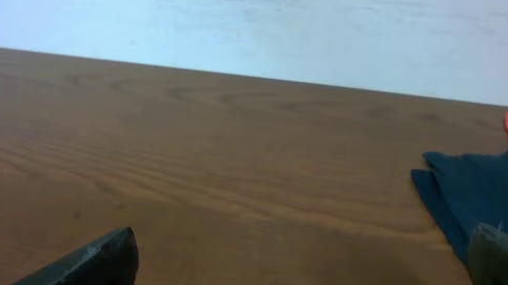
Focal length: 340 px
Question: Quick check: fingertips to the navy cloth at pixel <495, 190>, along the approach axis, how far?
[1] 0.222 metres
[2] 0.151 metres
[3] 0.103 metres
[4] 0.326 metres
Answer: 1

Question: Which side of the fingers is the navy cloth at pixel <495, 190> on, and how far over?
[1] right: 0.203 metres
[2] left: 0.203 metres
Answer: 1

